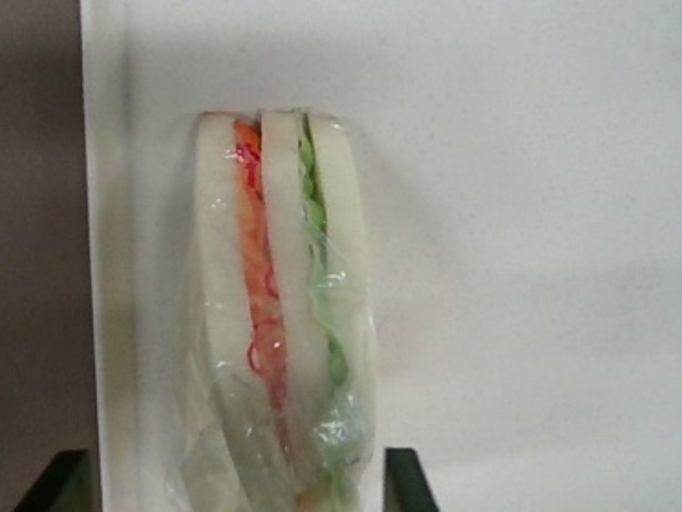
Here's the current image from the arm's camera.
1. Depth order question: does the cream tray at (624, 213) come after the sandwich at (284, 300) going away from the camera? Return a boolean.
True
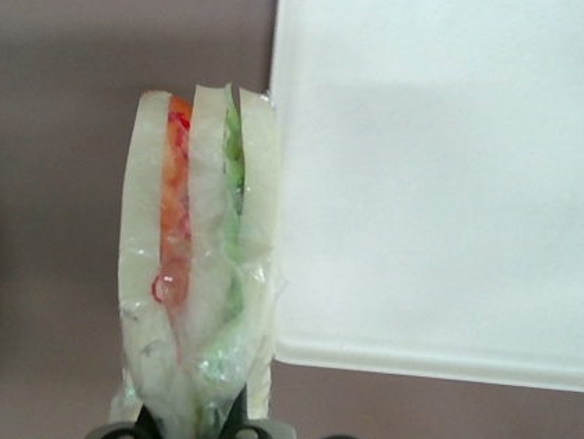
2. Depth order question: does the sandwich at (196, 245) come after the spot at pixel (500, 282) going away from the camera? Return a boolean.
False
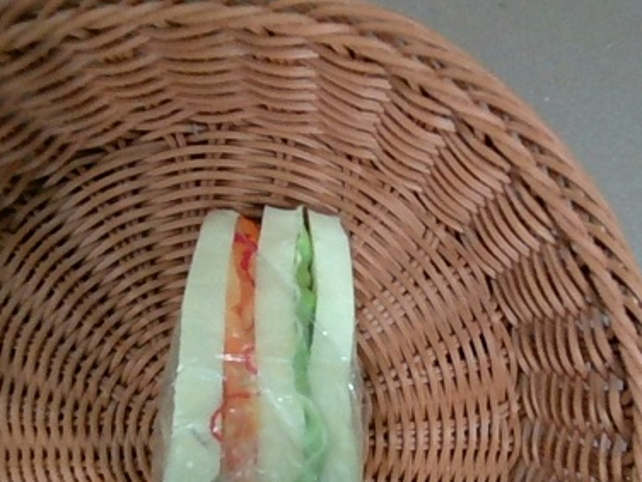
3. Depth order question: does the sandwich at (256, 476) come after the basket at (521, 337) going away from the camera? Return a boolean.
False
